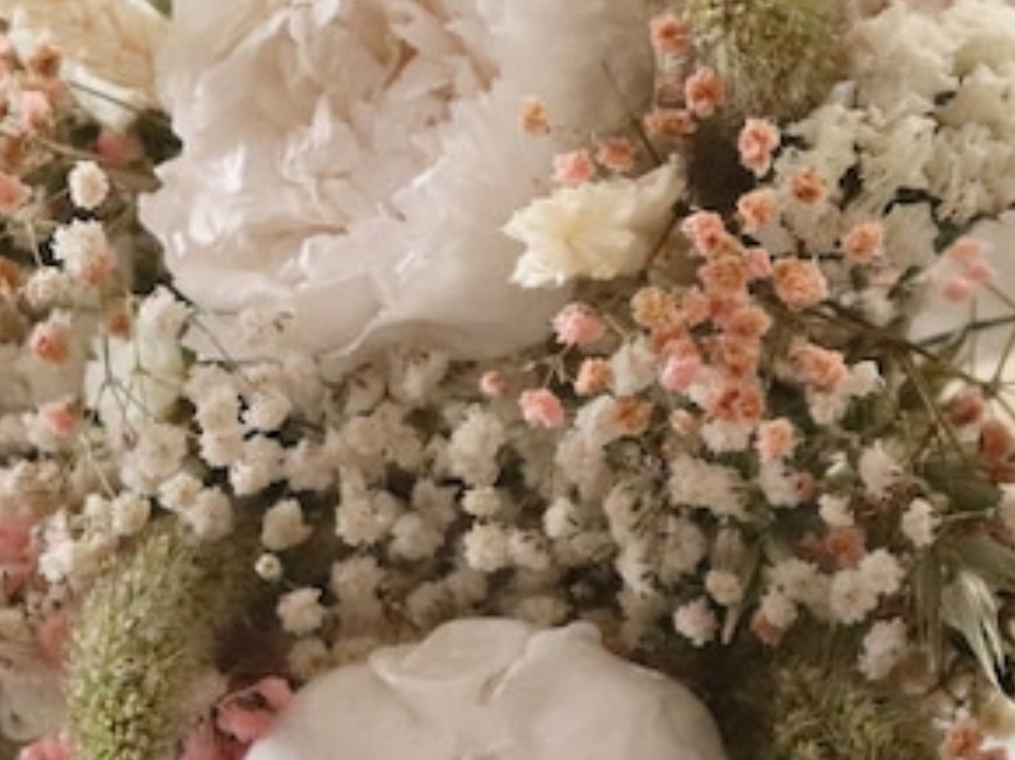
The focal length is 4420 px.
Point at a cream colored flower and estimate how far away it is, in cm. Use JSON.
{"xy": [596, 229], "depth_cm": 58.5}
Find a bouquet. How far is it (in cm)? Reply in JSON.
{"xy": [316, 425], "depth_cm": 64.1}
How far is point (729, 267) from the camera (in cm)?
59.1
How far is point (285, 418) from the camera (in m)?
0.635
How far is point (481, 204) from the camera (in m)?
0.602
